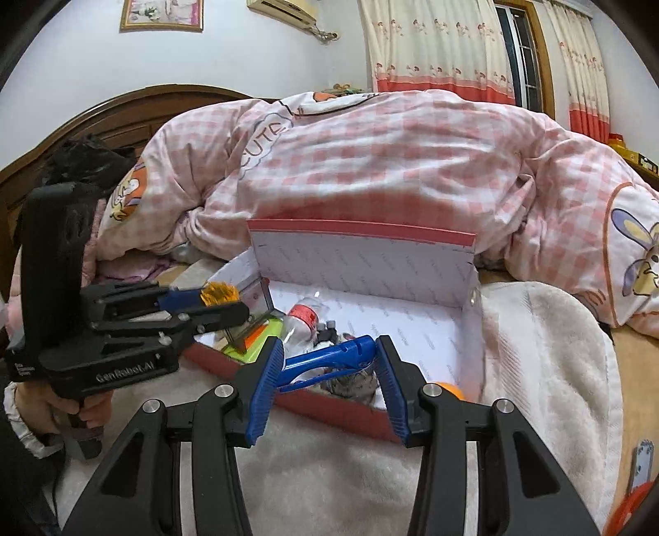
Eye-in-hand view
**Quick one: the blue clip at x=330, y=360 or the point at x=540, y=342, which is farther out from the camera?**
The point at x=540, y=342.

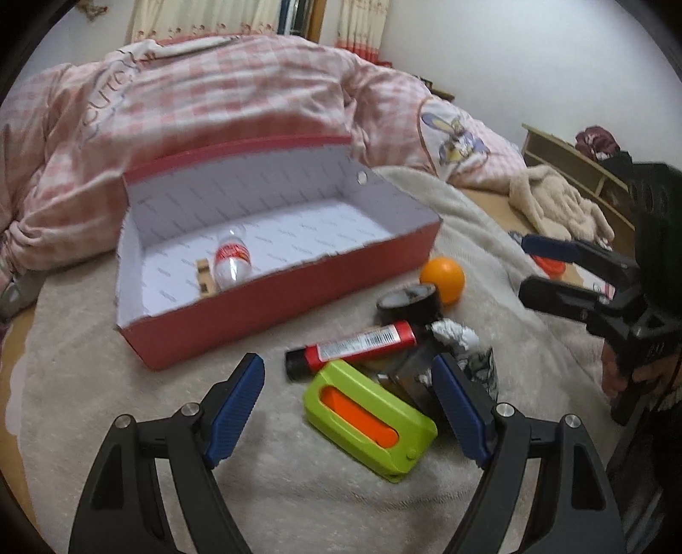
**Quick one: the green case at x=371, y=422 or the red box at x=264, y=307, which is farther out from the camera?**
The red box.

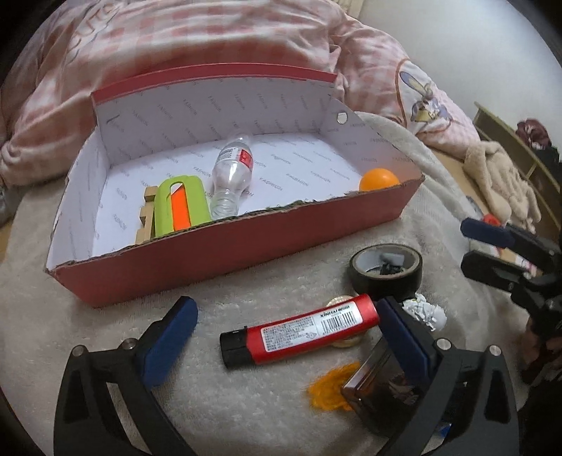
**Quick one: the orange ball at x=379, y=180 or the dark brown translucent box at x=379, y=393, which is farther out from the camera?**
The orange ball.

